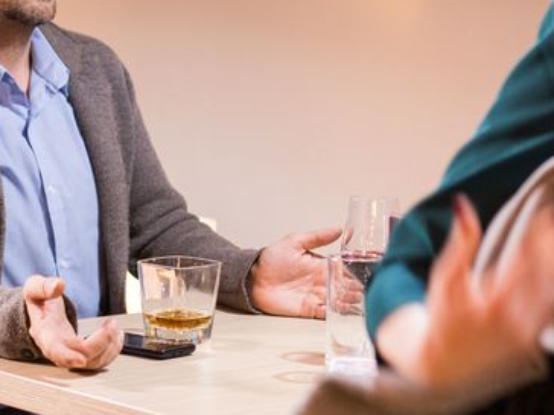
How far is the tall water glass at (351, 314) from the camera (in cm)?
237.3
